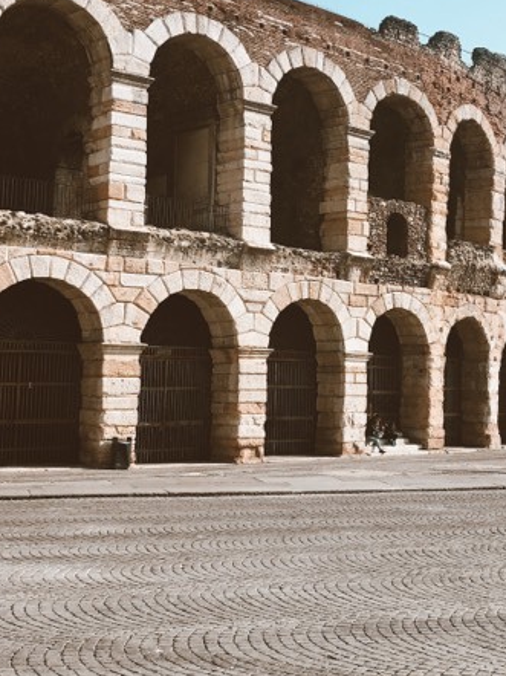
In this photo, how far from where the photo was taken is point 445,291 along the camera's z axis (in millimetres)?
28909

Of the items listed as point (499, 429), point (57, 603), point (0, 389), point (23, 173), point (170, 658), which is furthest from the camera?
point (499, 429)

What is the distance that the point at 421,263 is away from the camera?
2803cm

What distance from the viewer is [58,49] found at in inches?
1001

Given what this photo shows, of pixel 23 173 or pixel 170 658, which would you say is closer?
pixel 170 658

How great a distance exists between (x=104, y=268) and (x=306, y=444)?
26.0ft

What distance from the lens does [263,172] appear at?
24349mm

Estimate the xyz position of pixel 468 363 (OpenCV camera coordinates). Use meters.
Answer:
(6.26, 0.73, 31.26)

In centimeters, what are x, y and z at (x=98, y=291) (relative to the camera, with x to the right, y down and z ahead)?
(-308, -95, 2194)

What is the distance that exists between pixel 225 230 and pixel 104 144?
361cm

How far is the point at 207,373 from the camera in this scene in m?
25.3

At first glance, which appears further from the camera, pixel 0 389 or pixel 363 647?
pixel 0 389

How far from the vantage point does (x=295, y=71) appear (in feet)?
83.8

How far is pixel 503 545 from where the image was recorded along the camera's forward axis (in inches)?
502

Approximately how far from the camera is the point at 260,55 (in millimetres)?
24526

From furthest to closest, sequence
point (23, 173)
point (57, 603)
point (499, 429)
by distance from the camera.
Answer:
point (499, 429) → point (23, 173) → point (57, 603)

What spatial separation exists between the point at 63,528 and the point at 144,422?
34.3ft

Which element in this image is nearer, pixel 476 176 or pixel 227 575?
pixel 227 575

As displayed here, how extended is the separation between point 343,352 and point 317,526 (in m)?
12.2

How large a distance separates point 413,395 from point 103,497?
1298cm

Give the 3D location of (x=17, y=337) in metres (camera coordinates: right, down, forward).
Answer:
(-5.23, -0.04, 24.63)

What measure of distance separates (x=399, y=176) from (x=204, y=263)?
891 centimetres

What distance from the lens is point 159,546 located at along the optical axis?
12.4 m
